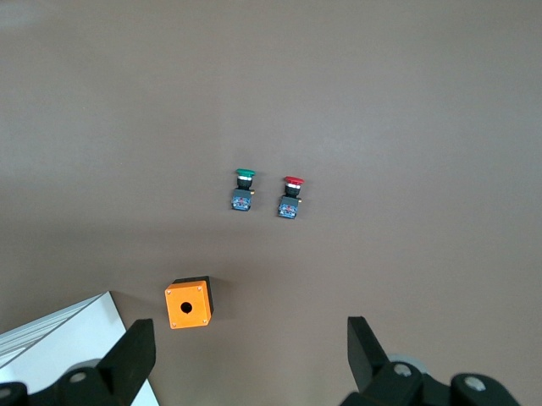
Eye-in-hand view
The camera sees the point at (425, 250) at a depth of 26.0 inches.
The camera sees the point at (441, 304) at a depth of 26.4 inches.
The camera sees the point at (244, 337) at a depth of 26.9 inches.
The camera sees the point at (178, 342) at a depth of 27.0 inches.
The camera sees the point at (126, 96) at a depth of 25.3 inches.
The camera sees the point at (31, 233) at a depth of 26.3 inches.
